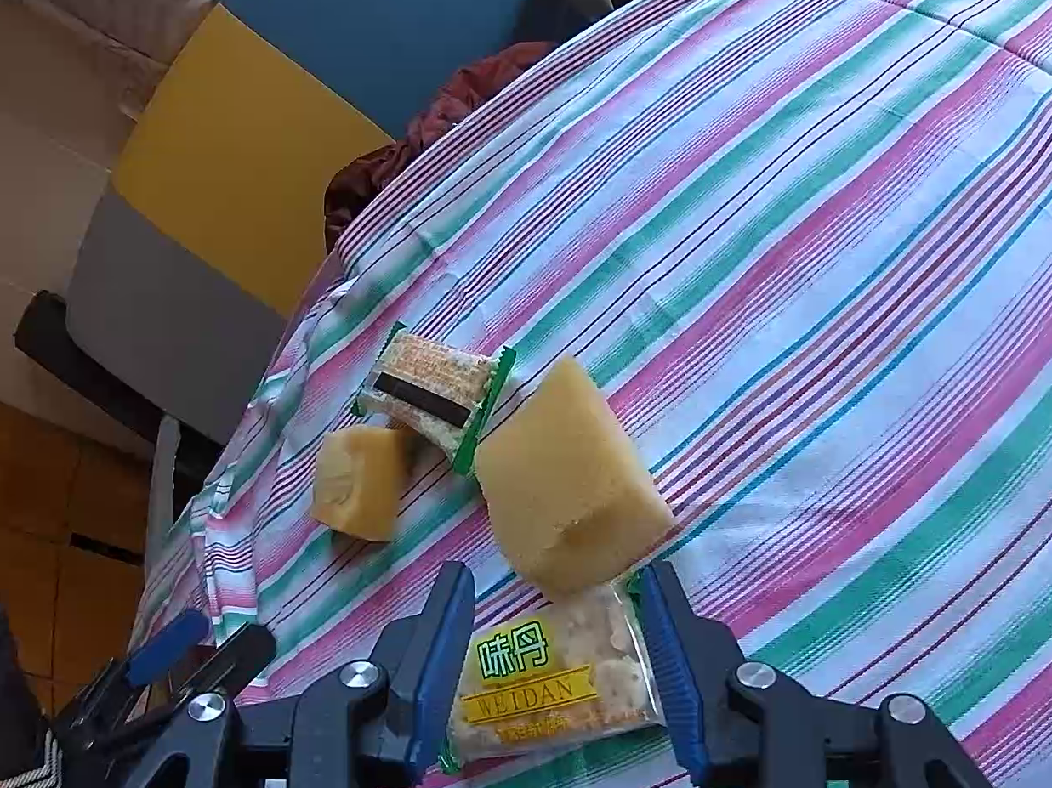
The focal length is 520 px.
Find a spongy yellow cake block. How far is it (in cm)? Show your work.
Position in the image: (574, 502)
Opposite edges: (491, 527), (630, 441)
Apparent span = √((630 - 491)² + (527 - 441)²) = 163 px
Actual span ≈ 5.7 cm
Depth = focal length × actual span / apparent span = 520 × 5.7 / 163 = 18.2 cm
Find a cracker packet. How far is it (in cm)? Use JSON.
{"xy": [560, 675], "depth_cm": 16.3}
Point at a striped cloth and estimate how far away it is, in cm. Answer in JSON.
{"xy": [876, 223], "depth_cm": 16.6}
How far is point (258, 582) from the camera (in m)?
0.338
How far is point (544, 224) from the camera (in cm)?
28.2
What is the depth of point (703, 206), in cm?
22.0
